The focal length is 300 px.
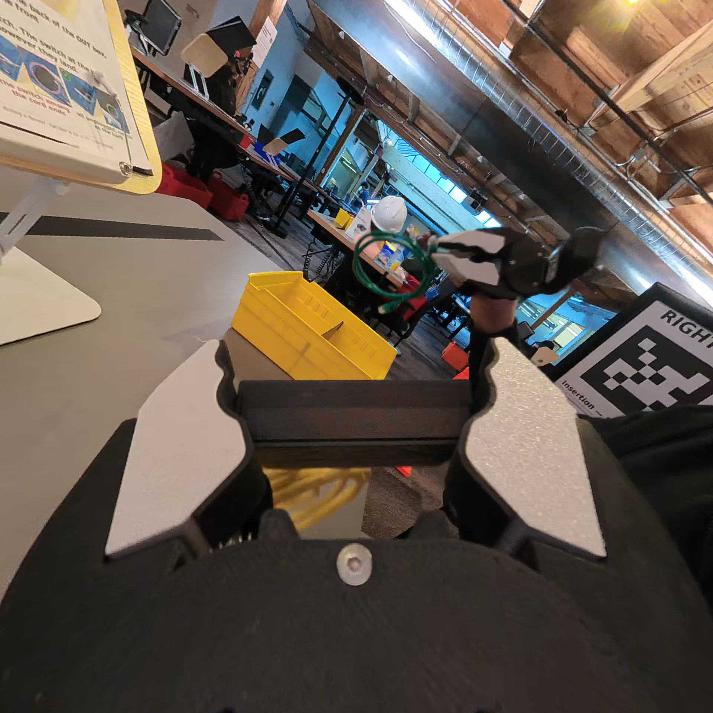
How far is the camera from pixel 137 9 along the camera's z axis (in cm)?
497.0

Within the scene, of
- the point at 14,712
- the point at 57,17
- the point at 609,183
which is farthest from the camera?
the point at 609,183

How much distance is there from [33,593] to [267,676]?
0.043 metres

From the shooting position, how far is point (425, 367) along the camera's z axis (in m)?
3.830

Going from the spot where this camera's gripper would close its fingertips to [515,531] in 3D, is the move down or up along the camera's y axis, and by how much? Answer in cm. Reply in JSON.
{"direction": "down", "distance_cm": 4.4}

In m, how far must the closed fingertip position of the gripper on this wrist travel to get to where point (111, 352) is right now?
0.344

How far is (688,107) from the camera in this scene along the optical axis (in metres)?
2.763

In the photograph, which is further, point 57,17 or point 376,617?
point 57,17

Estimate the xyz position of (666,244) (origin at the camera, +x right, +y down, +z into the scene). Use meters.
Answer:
(3.432, -1.238, 3.309)

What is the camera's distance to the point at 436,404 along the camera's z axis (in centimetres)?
10.5

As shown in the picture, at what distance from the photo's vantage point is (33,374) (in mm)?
275

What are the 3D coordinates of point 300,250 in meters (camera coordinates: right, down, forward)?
(-0.803, -1.517, 4.296)

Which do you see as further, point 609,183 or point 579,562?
point 609,183

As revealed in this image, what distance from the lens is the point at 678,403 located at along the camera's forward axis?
55.3 centimetres

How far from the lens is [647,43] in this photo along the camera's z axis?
8.503 ft

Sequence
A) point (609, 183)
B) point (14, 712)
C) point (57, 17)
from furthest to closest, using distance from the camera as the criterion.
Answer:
point (609, 183) → point (57, 17) → point (14, 712)

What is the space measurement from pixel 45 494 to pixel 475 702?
30.9 centimetres

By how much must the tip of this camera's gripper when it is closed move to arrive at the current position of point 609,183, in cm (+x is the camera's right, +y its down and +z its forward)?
(270.3, -184.0, 305.2)

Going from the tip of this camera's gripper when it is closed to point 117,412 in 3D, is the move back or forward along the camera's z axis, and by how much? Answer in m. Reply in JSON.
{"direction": "forward", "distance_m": 0.153}

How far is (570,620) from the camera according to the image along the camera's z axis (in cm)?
4.3

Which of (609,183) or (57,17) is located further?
(609,183)

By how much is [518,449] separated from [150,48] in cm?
397.2

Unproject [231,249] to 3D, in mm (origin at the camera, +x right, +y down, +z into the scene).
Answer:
(-334, -287, 800)

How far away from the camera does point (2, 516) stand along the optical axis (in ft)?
0.650

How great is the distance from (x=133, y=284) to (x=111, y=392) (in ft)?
0.730

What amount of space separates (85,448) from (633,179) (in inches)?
189.16

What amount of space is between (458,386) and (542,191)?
4.872m
